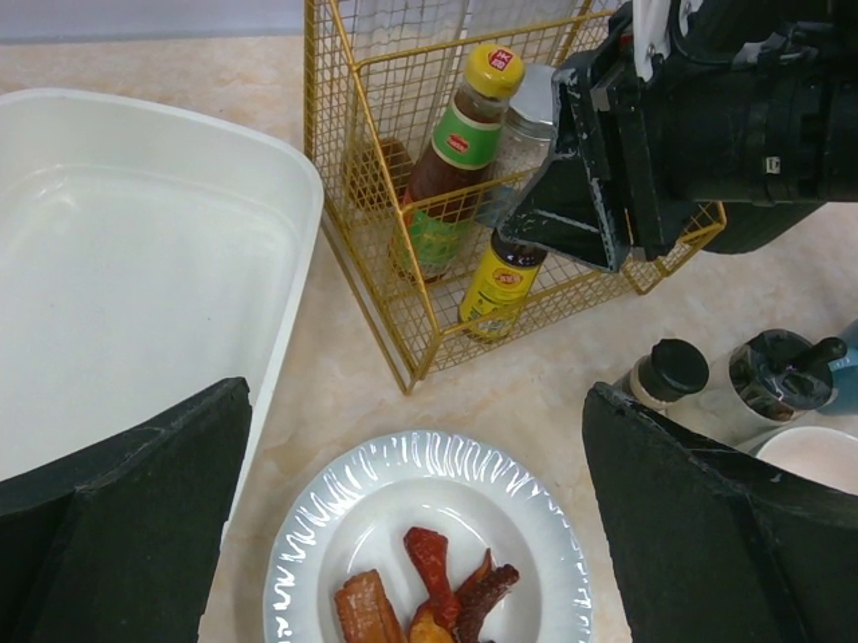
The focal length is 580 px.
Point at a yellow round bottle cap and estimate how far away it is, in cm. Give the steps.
Pixel: (494, 70)
Endpoints: (468, 56), (517, 83)
Span in the image = √((517 − 468)² + (83 − 56)²) = 56 px
Physical span ≈ 3.1 cm
Distance from the camera = focal length × physical span / span in the image = 580 × 3.1 / 56 = 32.1 cm
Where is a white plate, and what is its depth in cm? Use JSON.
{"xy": [426, 478], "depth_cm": 40.2}
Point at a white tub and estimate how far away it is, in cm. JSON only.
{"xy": [71, 275], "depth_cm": 45.9}
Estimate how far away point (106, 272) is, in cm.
46.5
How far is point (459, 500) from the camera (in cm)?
40.8
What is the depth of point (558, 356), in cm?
50.0
